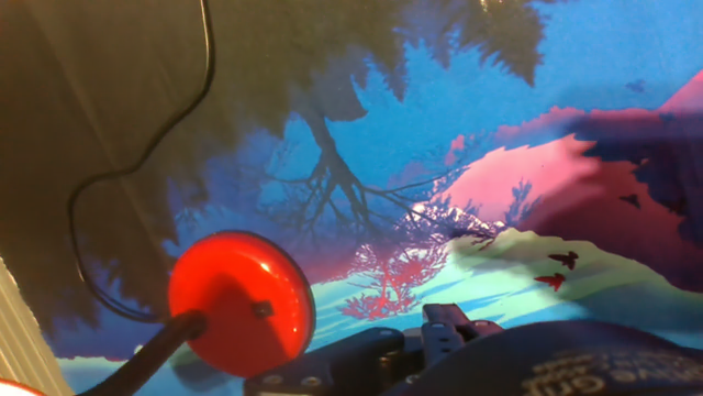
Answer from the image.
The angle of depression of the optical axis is 64°.
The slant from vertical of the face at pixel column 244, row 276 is 87°.
